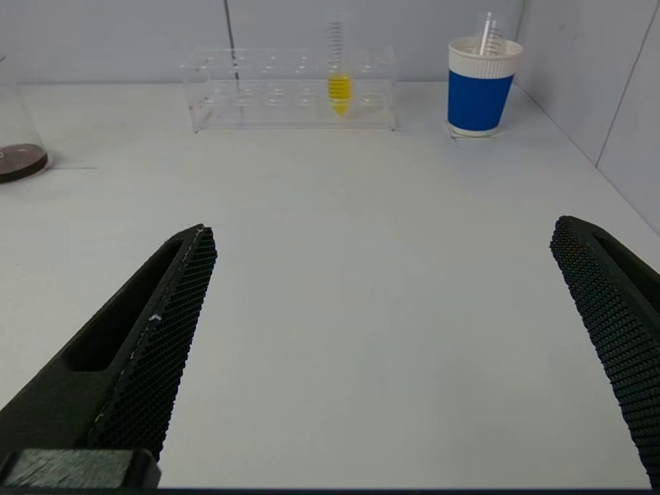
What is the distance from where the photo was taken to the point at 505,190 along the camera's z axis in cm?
41.0

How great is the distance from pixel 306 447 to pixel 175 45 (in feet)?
1.994

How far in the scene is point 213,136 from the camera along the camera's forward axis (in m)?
0.516

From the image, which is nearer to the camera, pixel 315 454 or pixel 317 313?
pixel 315 454

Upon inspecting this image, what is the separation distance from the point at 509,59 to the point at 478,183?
0.131m

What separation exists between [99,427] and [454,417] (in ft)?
0.659

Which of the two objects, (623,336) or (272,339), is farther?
(272,339)

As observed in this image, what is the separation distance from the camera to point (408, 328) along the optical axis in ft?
0.927

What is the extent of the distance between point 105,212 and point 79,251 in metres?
0.053

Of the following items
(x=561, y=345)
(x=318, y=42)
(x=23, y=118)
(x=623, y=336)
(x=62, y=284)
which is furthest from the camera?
(x=318, y=42)

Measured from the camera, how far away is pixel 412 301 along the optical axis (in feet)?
0.985

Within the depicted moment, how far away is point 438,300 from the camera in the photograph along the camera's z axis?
0.301 m

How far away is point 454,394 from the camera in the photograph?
0.797 feet

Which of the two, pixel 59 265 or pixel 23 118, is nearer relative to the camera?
pixel 59 265

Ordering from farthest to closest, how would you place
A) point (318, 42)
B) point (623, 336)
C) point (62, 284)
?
point (318, 42) > point (62, 284) > point (623, 336)

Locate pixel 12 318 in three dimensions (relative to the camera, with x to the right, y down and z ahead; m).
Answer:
(-0.208, 0.047, 0.300)

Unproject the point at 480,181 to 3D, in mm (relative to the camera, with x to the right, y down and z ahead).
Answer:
(145, -64, 424)

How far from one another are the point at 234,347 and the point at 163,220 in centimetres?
16.1

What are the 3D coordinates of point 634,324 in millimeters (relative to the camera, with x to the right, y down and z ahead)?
(59, 15, 83)

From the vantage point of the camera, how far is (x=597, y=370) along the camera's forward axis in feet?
0.820

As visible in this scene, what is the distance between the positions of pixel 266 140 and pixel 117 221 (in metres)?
0.187

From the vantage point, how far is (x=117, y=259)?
34.6 cm

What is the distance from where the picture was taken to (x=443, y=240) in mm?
352
